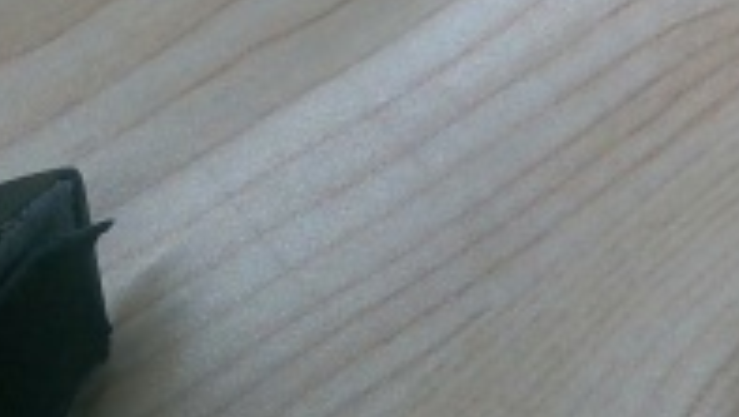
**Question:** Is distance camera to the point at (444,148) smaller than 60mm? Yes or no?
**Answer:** no

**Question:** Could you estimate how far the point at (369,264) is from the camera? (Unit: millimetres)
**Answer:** I'd say 106mm.

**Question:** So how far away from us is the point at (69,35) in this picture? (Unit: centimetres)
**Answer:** The camera is 12.1cm from the point at (69,35).

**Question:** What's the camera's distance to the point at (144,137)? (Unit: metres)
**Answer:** 0.115m from the camera.

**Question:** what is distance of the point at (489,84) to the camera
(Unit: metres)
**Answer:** About 0.115m.

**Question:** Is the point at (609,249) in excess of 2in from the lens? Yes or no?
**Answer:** yes

